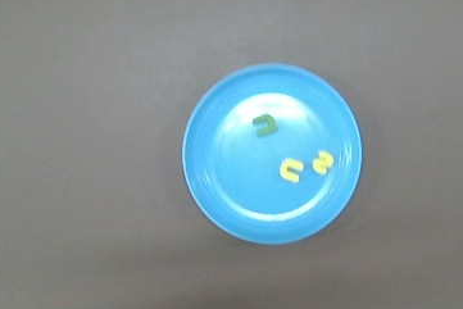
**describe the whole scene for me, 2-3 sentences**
A round blue plate sits on a plain grey-brown surface, right of centre. Three small letter-like pieces lie on it, one green and two yellow. Nothing else is on the surface.

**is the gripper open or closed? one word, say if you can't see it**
Unseen

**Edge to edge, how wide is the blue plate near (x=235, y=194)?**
About 197 mm across.

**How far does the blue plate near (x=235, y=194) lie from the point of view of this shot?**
Around 568 mm.

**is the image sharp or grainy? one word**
Grainy

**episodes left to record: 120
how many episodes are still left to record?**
There are 120 episodes left to record.

